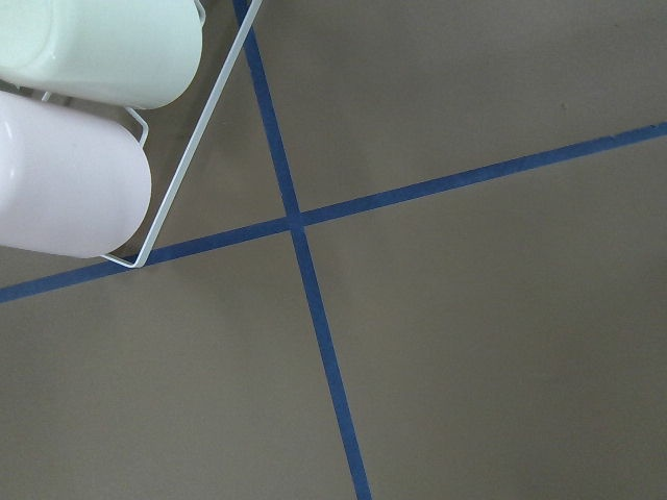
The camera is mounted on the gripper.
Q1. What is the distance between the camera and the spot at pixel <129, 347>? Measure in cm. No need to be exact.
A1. 33 centimetres.

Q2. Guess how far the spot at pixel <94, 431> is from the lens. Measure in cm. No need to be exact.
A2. 33 centimetres.

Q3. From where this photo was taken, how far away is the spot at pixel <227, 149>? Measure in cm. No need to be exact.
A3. 34 centimetres.

